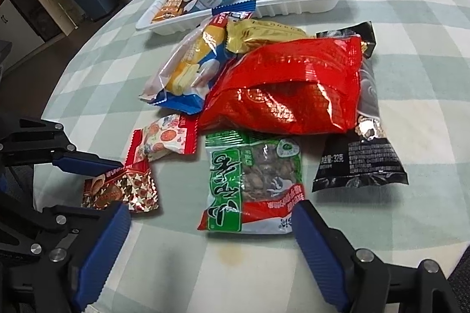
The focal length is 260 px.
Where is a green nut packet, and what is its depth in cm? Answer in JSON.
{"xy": [249, 180], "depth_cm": 14.4}
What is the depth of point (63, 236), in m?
0.136
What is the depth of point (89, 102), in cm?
31.1
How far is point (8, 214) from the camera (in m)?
0.121
